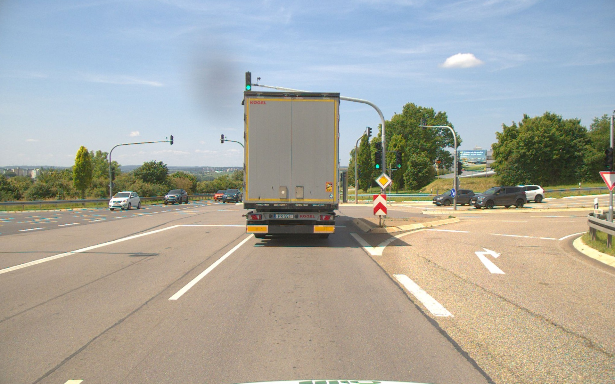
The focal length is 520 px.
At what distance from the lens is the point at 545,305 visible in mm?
7119

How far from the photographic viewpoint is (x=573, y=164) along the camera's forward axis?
6742 cm

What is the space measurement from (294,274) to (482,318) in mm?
3883

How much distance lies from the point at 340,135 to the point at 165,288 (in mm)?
6903

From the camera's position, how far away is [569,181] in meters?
67.3

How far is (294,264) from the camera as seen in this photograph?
1052cm

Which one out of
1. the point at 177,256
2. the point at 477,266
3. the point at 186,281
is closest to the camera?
the point at 186,281

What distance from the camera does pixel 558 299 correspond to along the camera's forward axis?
7.42 metres

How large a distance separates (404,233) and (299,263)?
343 inches

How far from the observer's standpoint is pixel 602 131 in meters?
67.4

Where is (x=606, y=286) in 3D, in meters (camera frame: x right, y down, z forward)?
(4.90, 1.56, 8.61)

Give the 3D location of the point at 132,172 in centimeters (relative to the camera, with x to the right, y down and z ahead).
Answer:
(-2566, -229, 7373)

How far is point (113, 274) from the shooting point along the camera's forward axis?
8886 mm

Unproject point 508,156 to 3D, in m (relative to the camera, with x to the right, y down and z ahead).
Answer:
(26.71, -4.28, 70.63)

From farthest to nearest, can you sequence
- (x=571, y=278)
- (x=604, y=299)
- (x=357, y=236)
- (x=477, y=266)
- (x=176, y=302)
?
(x=357, y=236) → (x=477, y=266) → (x=571, y=278) → (x=604, y=299) → (x=176, y=302)

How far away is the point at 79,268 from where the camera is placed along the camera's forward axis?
9700 mm

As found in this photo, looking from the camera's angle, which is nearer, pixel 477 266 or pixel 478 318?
pixel 478 318

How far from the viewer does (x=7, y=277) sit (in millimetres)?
8692

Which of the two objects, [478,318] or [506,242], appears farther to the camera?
[506,242]

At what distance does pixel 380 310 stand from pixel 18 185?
6466cm

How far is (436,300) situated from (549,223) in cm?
2111

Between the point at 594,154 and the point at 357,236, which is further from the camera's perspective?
the point at 594,154

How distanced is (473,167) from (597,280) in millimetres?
73426
